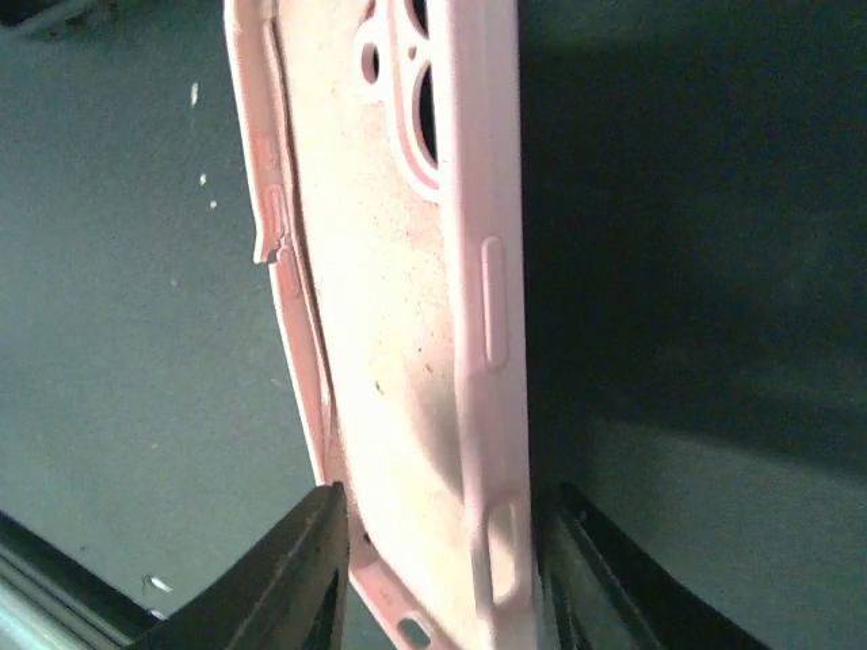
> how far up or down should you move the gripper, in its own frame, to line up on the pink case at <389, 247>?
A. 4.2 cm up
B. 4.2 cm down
A. 4.2 cm up
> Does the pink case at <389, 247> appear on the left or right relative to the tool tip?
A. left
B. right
A. left
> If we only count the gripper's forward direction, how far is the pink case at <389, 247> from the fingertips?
2.4 cm
